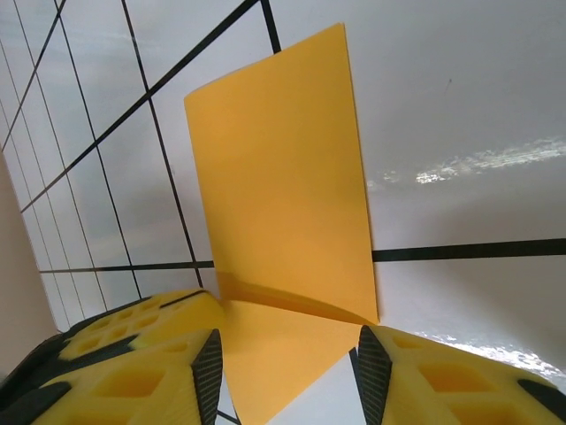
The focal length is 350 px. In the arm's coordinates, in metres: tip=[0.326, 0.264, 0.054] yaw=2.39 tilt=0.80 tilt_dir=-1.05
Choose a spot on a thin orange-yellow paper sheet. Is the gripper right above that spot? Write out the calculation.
Thin orange-yellow paper sheet: at (274, 127)
Where the gripper would land: (372, 292)
Offset right in the picture ≈ -0.044 m
Offset up in the picture ≈ 0.056 m
Picture right, in the arm's axes = (cos(yaw), sin(yaw)) = (cos(2.39), sin(2.39)) = (-0.731, 0.683)
Picture up, in the arm's axes = (-sin(yaw), cos(yaw)) = (-0.683, -0.731)
Move = offset right * picture right + offset up * picture up = -0.044 * (-0.731, 0.683) + 0.056 * (-0.683, -0.731) = (-0.006, -0.071) m
Target = tip + move = (0.326, 0.264) + (-0.006, -0.071) = (0.320, 0.193) m
Length of the move = sqrt((-0.006)^2 + (-0.071)^2) = 0.071 m
Lined up (within 0.02 m)? 0.071 >= 0.02, so no
